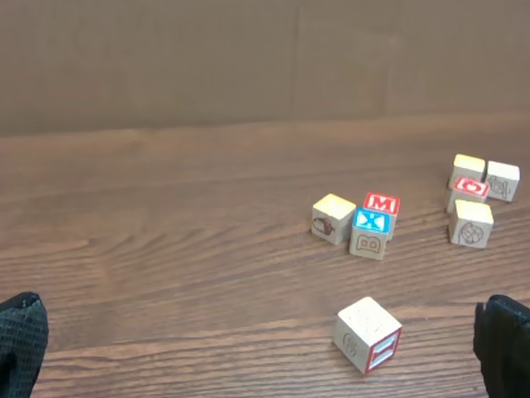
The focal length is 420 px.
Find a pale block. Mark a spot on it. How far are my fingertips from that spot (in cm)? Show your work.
Where the fingertips would meet: at (254, 316), depth ≈ 9.5 cm
Pale block: at (366, 327), depth ≈ 26.8 cm
Forward = object depth - fingertip depth = 26.8 - 9.5 = 17.3 cm
Right of the fingertips ≈ 7.1 cm
Down from the fingertips ≈ 6.9 cm
Total distance = √(forward² + right² + down²) = √(17.3² + 7.1² + 6.9²) = 19.9 cm
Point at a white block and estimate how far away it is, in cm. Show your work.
Pixel: (502, 172)
Edges: (498, 198), (505, 165)
Size in the image = √((505 - 498)² + (198 - 165)²) = 34 px
Actual size ≈ 3.6 cm
Distance = focal length × actual size / size in the image = 420 × 3.6 / 34 = 44.5 cm
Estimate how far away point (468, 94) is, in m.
0.67
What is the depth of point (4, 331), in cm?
7.9
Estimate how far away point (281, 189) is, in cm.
46.6
